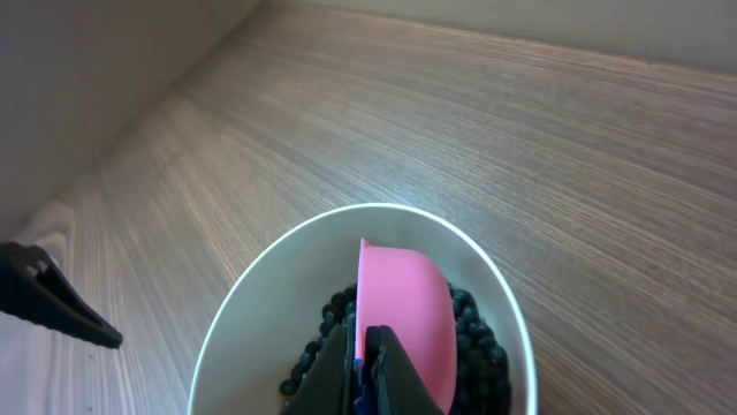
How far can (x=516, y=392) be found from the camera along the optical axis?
153mm

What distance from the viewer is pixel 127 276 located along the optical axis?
458mm

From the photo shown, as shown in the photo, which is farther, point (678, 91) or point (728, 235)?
point (678, 91)

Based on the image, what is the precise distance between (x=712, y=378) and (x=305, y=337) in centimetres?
21.9

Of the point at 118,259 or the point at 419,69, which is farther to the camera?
the point at 118,259

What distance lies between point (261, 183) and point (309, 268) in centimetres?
22.9

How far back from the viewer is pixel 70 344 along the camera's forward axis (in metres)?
0.434

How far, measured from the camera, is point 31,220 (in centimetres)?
70.0

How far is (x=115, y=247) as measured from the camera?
0.507m

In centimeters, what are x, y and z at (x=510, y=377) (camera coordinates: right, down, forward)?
(6.6, 7.8, 16.9)

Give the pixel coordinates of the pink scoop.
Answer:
(403, 304)

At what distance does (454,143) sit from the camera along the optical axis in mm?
341

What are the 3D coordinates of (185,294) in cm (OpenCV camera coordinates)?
(-18.7, 9.2, 39.0)

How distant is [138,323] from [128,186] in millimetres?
285

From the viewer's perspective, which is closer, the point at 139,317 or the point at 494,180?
the point at 494,180

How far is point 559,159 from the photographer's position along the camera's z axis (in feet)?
0.935

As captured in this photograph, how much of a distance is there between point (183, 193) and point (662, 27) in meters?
0.533

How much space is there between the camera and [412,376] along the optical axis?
0.067m
